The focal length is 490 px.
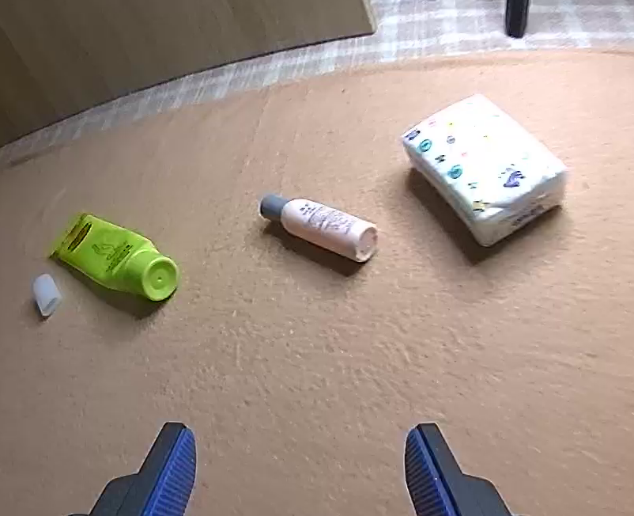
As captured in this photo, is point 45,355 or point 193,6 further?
point 193,6

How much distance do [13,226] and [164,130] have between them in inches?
7.65

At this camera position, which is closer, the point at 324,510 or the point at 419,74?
the point at 324,510

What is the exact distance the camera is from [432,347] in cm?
21.3

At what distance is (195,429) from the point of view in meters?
0.23

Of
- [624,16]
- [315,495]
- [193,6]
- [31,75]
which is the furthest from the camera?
[31,75]

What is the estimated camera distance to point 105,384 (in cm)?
27.1

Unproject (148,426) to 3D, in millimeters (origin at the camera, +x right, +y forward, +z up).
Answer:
(-92, 244, -91)

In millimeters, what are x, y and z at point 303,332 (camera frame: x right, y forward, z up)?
(-6, 241, -37)

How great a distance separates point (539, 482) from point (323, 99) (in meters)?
0.28

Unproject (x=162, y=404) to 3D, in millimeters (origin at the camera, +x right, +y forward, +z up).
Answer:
(-84, 249, -79)

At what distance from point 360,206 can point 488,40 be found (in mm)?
169

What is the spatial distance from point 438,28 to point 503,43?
58 millimetres

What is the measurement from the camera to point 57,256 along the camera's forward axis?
354 mm

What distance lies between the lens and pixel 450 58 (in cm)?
31.2

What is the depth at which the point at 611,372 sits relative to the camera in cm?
17.6

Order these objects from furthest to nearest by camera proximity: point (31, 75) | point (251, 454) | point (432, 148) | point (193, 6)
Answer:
point (31, 75) > point (193, 6) > point (432, 148) > point (251, 454)

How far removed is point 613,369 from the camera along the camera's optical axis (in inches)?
6.93

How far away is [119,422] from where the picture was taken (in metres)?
0.25

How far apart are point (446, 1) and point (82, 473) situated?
436mm

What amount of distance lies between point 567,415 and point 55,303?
0.34 metres

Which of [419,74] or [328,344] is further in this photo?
[419,74]

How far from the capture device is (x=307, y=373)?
0.749 ft
